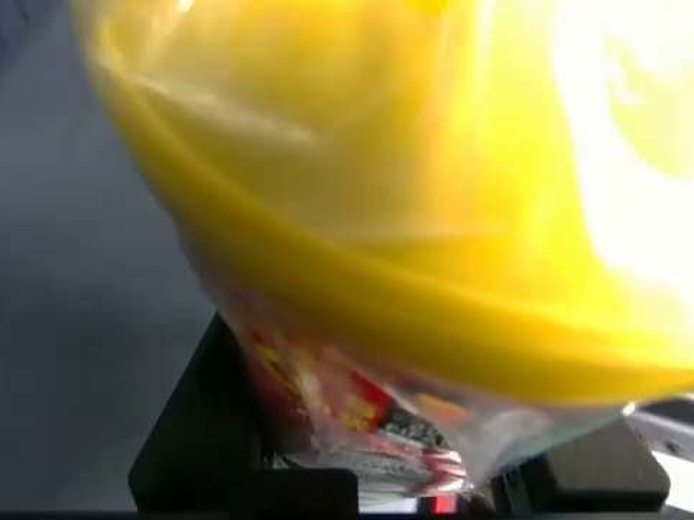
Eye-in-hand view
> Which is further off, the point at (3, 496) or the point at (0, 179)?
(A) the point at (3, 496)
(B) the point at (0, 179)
(B)
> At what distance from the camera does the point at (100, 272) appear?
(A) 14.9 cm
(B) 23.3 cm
(B)
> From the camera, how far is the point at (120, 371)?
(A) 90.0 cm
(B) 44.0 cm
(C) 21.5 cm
(C)
